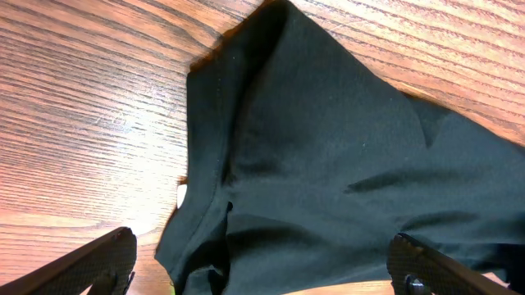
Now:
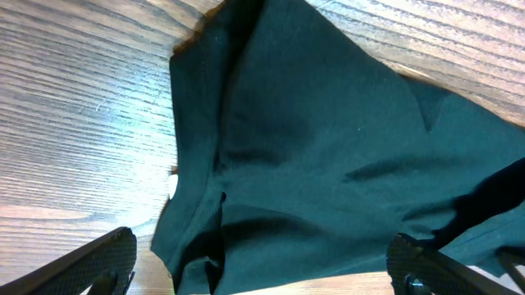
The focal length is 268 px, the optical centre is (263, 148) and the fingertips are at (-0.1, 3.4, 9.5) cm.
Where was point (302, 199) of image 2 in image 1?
[305, 209]
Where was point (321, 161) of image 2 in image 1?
[326, 174]
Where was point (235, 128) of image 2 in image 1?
[248, 142]
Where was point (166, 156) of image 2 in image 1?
[177, 167]
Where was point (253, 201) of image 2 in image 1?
[258, 210]
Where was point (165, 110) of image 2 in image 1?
[179, 122]
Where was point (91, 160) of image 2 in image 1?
[103, 169]
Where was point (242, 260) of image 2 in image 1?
[246, 268]
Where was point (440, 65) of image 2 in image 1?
[440, 84]
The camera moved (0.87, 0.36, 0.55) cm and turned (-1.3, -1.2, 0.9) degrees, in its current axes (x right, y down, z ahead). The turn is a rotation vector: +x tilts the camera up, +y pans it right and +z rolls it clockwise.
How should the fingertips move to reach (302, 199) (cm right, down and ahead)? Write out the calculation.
In image 1: (305, 209)
Lens distortion: small
With the camera's turn undone = (305, 209) rotated by (1.3, 1.2, -0.9) degrees = (311, 202)
Disparity in x = 311 - 302 = 9 px, too small to triangulate
Depth by eye ≈ 19.7 cm
Right of the camera = (x - centre x) × depth / focal length = (302 - 263) × 19.7 / 268 = 2.9 cm
Down from the camera = (y - centre y) × depth / focal length = (199 - 148) × 19.7 / 268 = 3.7 cm
Offset = (right, down, depth) - fingertips = (2.9, 3.7, 19.7) - (-0.1, 3.4, 9.5) = (3.0, 0.3, 10.2) cm
Between the fingers? no
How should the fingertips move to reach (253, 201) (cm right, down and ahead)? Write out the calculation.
In image 1: (258, 210)
Lens distortion: small
With the camera's turn undone = (258, 210) rotated by (1.3, 1.2, -0.9) degrees = (265, 204)
Disparity in x = 265 - 253 = 12 px
Pixels from centre = 265 - 263 = 2 px
Depth = (focal length × move right - pixels from centre × move ahead) / disparity = (268 × 0.87 - 2 × 0.55) / 12 = (233.16 - 1.1) / 12 = 232.06 / 12 = 19.3 cm
Right of the camera = (x - centre x) × depth / focal length = (253 - 263) × 19.3 / 268 = -0.7 cm
Down from the camera = (y - centre y) × depth / focal length = (201 - 148) × 19.3 / 268 = 3.8 cm
Offset = (right, down, depth) - fingertips = (-0.7, 3.8, 19.3) - (-0.1, 3.4, 9.5) = (-0.6, 0.4, 9.8) cm
Between the fingers? no
